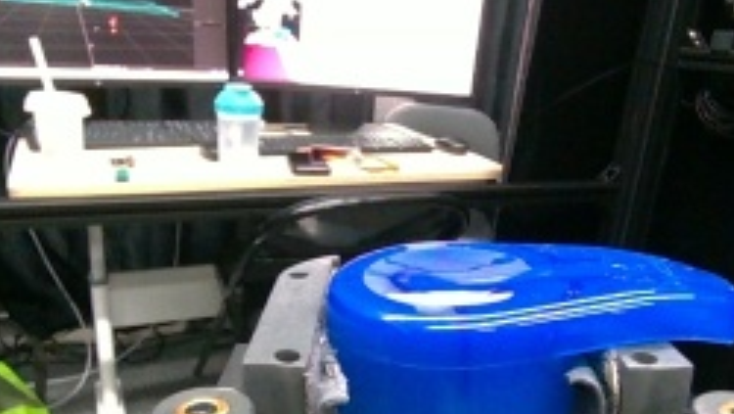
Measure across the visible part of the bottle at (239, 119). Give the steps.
Actual size ~ 14.3 cm
Opposite edges: (239, 83), (239, 160)
Size in pixels = 160 - 83 = 77 px
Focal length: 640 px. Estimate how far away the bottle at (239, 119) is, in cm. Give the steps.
Depth = focal length * actual size / size in pixels = 640 * 14.3 / 77 = 118.9 cm
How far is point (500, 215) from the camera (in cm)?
143.7
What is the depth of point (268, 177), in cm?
118.9
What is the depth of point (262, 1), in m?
1.452
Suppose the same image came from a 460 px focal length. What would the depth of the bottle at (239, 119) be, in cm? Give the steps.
Depth = focal length * actual size / size in pixels = 460 * 14.3 / 77 = 85.4 cm
